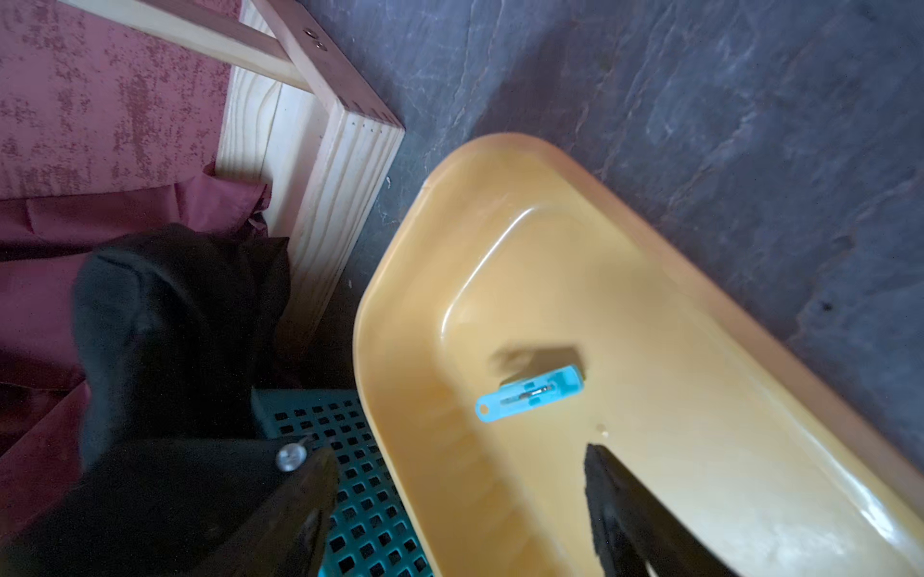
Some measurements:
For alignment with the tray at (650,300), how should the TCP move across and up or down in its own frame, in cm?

Aiming the tool tip at the tray at (650,300) without moving forward requires 8.5 cm right and 1.7 cm up.

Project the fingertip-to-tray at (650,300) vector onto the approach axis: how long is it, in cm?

The fingertips would draw even with the tray at (650,300) after a forward move of 6.3 cm.

